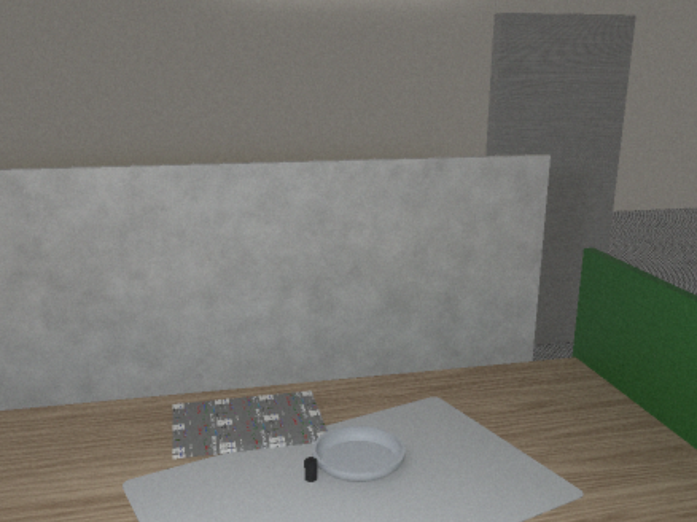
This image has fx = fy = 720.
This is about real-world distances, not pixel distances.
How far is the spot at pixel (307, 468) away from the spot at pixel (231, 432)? 16.9 centimeters.
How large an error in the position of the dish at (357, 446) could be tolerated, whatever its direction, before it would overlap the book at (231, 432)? 0.7 centimeters.
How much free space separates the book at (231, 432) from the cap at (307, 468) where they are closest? 8.4 centimeters.
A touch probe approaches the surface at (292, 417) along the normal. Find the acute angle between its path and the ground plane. 90 deg.
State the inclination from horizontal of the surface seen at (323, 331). 90 deg.
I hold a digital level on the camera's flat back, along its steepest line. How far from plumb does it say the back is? 16 deg.
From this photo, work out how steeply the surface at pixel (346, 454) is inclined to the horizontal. 0 deg.
